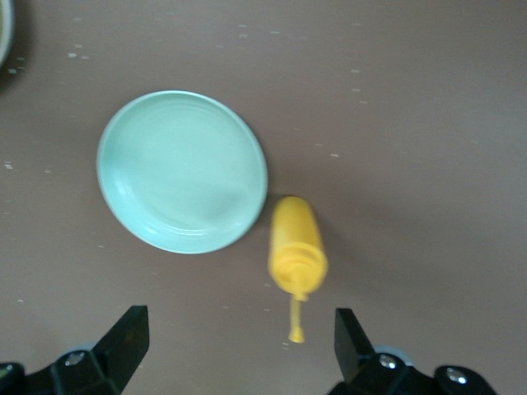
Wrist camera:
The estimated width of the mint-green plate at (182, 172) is 20 cm.
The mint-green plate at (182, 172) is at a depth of 39 cm.
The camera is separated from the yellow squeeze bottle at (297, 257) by 27 cm.
